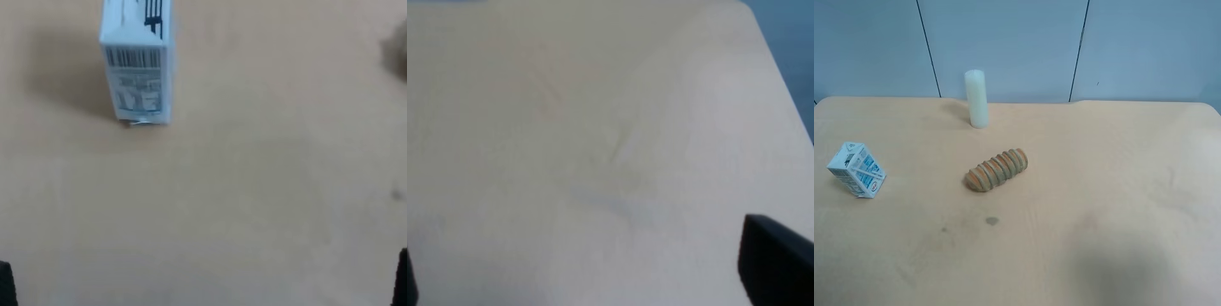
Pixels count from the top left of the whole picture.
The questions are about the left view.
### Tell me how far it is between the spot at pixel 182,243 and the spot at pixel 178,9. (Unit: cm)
23.5

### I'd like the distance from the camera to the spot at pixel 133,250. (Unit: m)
0.327

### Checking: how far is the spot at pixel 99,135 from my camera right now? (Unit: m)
0.384

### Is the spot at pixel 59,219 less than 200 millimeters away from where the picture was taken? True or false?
False

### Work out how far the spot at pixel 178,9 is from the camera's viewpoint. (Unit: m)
0.472

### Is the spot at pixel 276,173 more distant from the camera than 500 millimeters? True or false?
False

